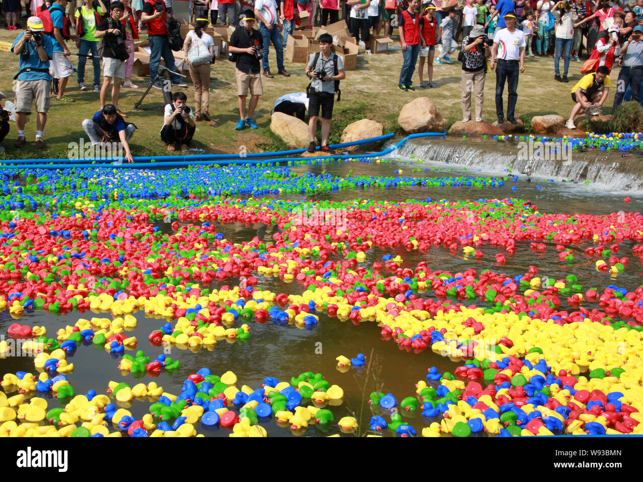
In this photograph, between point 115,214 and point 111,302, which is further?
point 115,214

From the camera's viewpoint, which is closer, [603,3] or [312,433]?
[312,433]

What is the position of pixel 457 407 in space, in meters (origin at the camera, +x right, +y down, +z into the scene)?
(0.86, 1.05, 3.52)

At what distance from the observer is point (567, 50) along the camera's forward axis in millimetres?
19347

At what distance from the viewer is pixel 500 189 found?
1048cm

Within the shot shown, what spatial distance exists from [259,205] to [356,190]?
2.35 metres

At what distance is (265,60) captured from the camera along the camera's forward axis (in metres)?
17.3

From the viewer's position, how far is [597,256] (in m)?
6.73

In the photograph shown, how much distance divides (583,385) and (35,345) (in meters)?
4.01

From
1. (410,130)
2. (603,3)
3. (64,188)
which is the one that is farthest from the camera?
(603,3)

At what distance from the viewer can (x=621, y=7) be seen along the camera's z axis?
21.6 meters

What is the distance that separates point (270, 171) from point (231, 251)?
5.21m

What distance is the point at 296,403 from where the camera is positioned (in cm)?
358

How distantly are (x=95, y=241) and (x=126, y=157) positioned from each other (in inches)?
178

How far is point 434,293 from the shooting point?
5.56 m

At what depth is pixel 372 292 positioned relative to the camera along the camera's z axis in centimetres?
551

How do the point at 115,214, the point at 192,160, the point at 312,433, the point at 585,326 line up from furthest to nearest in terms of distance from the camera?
the point at 192,160
the point at 115,214
the point at 585,326
the point at 312,433

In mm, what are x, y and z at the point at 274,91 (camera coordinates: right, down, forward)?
(-1396, -4467, 16526)

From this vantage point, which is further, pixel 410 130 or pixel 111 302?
pixel 410 130

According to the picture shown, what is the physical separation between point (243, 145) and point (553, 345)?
10.3 metres

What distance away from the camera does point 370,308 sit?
198 inches

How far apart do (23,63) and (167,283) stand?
7.51 metres

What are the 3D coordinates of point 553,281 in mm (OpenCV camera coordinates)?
(2386, 417, 5721)
